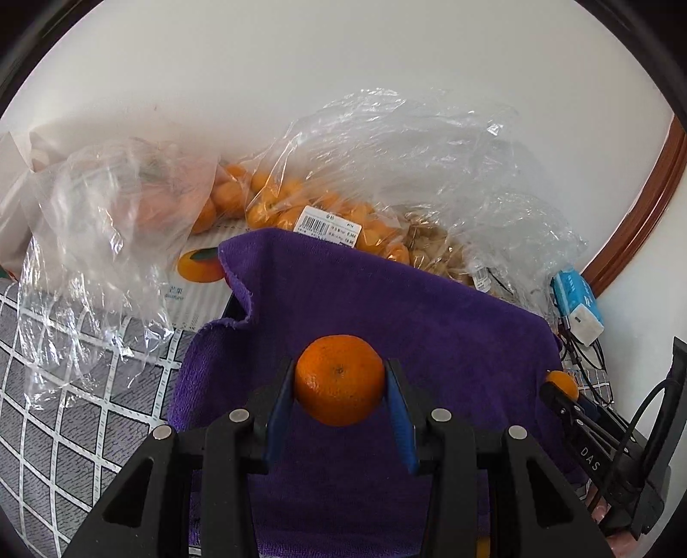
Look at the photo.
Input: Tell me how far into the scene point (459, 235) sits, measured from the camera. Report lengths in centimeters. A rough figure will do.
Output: 26 centimeters
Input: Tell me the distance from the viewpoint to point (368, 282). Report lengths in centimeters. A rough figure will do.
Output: 21 centimeters
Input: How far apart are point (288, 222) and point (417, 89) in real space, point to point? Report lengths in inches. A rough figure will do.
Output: 8 inches
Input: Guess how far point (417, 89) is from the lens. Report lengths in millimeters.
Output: 213 millimeters
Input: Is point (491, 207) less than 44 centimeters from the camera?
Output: yep
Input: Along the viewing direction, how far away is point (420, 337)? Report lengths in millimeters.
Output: 216 millimeters
